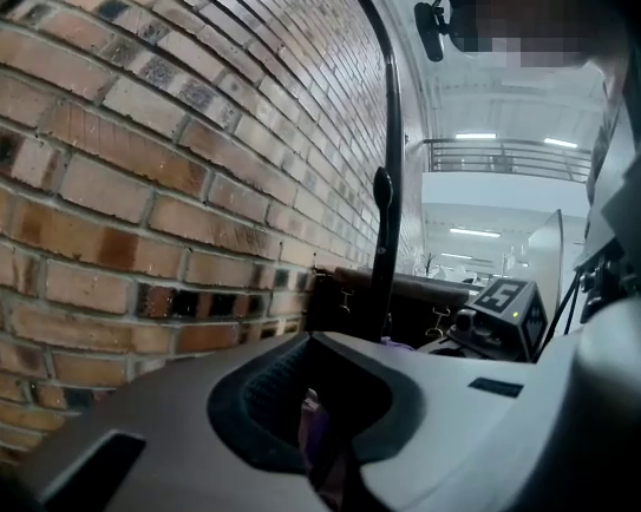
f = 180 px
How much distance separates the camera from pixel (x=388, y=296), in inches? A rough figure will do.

About 7 inches

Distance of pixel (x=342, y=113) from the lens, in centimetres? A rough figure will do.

About 49 centimetres

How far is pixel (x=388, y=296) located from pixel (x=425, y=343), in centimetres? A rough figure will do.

About 21 centimetres

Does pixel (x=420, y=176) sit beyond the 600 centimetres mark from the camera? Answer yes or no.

No

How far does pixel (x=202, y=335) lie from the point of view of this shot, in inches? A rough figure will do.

About 10 inches

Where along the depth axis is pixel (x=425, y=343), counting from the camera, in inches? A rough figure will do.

About 12 inches

